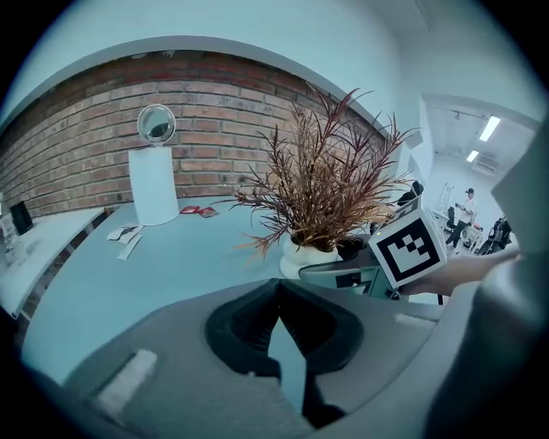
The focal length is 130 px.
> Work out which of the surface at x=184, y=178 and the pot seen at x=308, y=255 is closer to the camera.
the pot seen at x=308, y=255
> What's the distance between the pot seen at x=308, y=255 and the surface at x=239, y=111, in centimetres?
62.9 centimetres
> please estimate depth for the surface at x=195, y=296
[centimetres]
15.9 centimetres
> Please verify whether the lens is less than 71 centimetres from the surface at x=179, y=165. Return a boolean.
true
